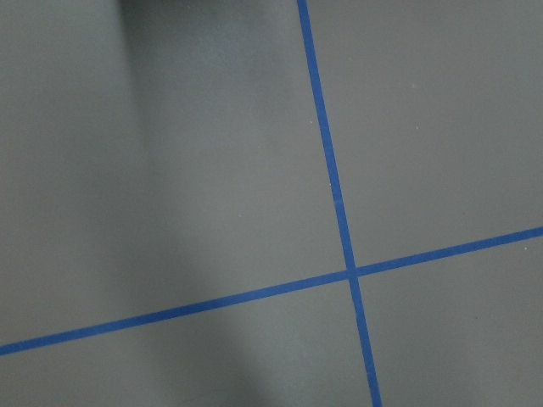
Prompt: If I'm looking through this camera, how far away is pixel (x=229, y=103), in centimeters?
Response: about 40.5 centimetres

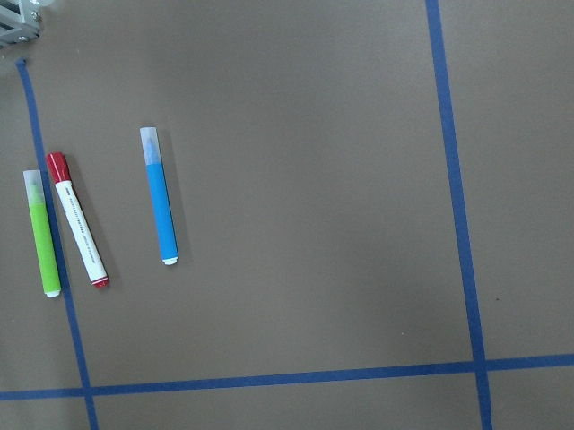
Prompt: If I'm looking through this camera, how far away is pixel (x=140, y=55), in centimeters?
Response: about 40.1 centimetres

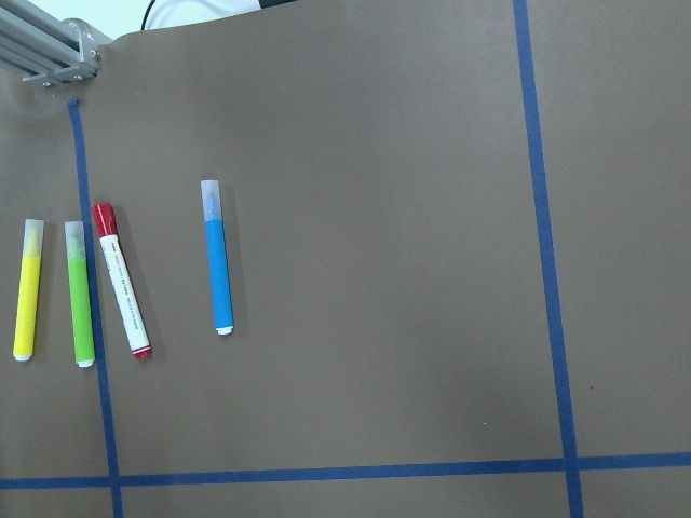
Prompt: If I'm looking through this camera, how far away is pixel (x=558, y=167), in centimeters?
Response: about 38.4 centimetres

